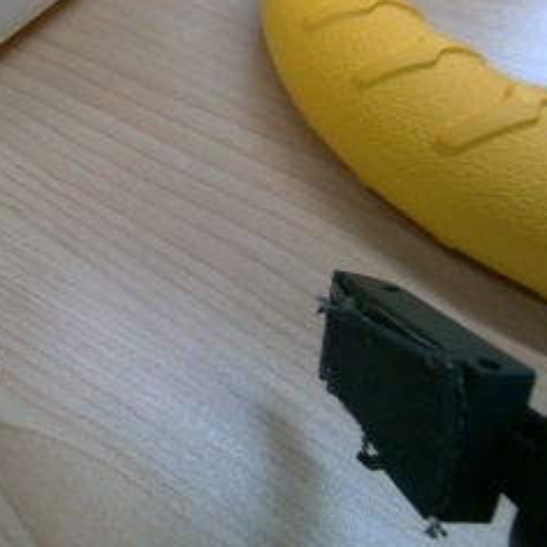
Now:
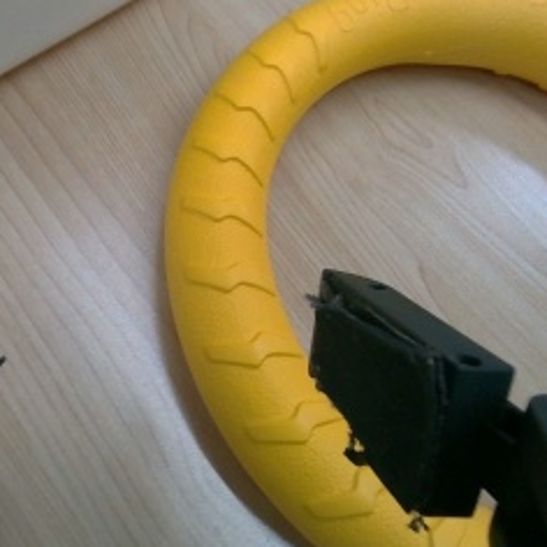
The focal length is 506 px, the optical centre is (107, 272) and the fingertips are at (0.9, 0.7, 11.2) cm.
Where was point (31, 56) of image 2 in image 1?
[47, 8]
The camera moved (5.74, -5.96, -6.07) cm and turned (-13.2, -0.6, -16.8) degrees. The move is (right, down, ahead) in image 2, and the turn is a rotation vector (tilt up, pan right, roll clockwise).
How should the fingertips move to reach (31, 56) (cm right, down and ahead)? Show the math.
Same point in image 1: (47, 8)
Lens distortion: small
Corrected for the turn = (47, 8) rotated by (13.2, 0.6, 16.8) degrees = (154, -169)
Parallax in y = -169 - 56 = -225 px
Pixels from centre = -169 - 272 = -441 px
Depth = (focal length × move down - pixels from centre × move ahead) / parallax = (506 × (-5.96) - (-441) × (-6.07)) / (-225) = (-3015.76 - 2676.87) / (-225) = -5692.63 / (-225) = 25.3 cm
Right of the camera = (x - centre x) × depth / focal length = (31 - 107) × 25.3 / 506 = -3.8 cm
Down from the camera = (y - centre y) × depth / focal length = (56 - 272) × 25.3 / 506 = -10.8 cm
Offset = (right, down, depth) - fingertips = (-3.8, -10.8, 25.3) - (0.9, 0.7, 11.2) = (-4.7, -11.5, 14.1) cm
Between the fingers? no
